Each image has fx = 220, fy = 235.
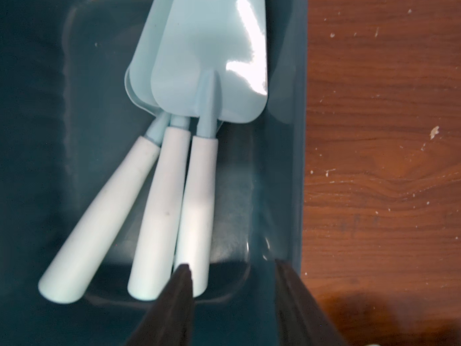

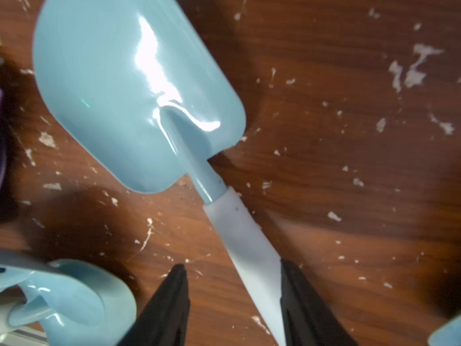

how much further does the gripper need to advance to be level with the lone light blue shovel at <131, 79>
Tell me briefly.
4.5 cm from the fingertips.
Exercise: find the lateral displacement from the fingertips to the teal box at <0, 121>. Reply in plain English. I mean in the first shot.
Roughly 13.2 cm to the left for the teal box at <0, 121>.
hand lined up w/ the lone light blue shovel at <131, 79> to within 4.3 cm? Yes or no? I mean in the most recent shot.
no
